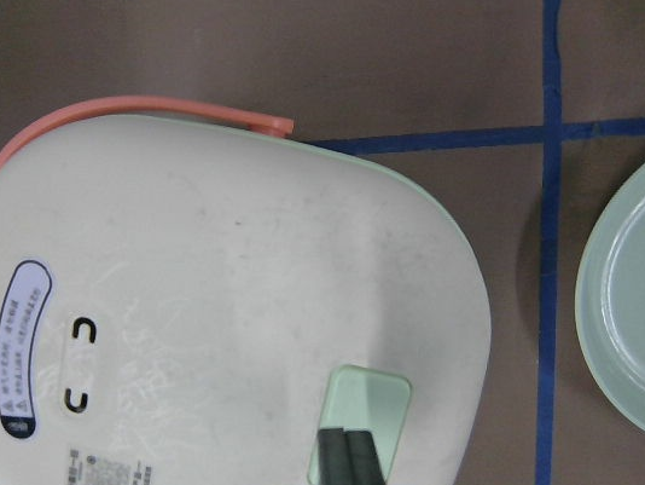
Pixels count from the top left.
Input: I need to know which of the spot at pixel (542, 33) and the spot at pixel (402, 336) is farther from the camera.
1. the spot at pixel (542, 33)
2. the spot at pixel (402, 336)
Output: 1.
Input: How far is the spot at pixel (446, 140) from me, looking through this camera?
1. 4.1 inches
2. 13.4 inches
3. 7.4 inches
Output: 2.
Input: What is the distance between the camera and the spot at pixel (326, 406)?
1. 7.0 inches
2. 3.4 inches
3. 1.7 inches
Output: 1.
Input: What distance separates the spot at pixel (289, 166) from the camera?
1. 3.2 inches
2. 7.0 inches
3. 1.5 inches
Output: 2.
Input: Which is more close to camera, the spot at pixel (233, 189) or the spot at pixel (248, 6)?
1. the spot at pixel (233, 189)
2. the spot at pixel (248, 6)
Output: 1.
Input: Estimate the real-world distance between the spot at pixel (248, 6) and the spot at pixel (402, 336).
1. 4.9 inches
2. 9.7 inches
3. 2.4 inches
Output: 2.
